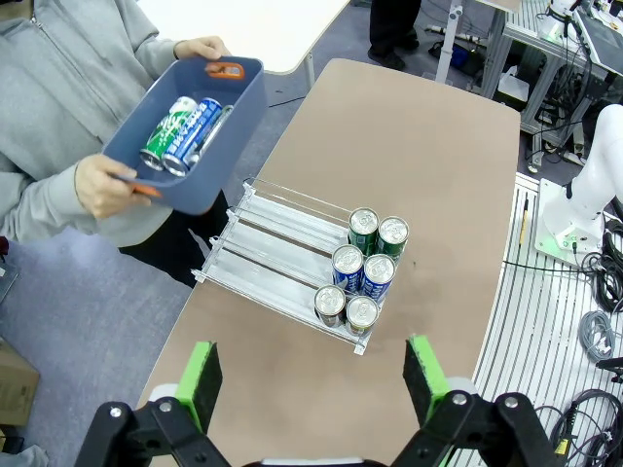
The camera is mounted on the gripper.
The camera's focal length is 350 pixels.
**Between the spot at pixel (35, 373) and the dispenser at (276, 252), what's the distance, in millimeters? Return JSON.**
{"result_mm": 1805}

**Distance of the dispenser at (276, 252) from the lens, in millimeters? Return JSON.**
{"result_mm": 731}

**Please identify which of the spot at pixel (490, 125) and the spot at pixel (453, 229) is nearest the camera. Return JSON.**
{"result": "spot at pixel (453, 229)"}

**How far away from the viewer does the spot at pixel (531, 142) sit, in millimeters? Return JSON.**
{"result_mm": 1829}

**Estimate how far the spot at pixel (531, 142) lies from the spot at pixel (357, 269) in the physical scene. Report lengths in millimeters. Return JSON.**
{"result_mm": 1912}

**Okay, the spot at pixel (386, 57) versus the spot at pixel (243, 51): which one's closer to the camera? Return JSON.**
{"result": "spot at pixel (243, 51)"}

